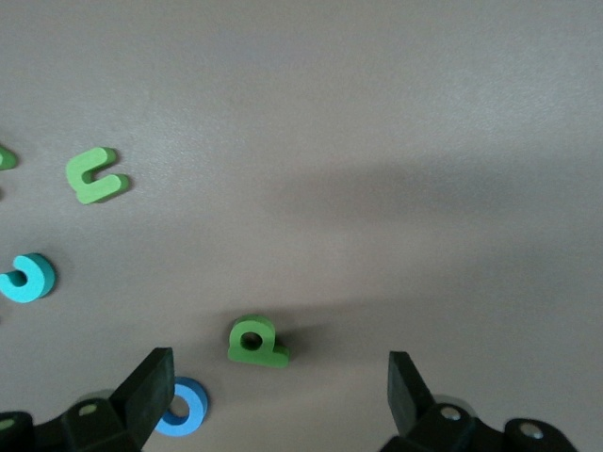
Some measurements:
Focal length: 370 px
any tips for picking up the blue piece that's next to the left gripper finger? move the finger clear of it first, then grip it gently by its outer edges.
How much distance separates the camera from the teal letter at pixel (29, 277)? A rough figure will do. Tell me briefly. 186 mm.
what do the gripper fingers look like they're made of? they look like black plastic, with metal screws or bolts in them.
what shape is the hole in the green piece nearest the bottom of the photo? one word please round
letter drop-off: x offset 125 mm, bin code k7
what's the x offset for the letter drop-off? the x offset is 125 mm.
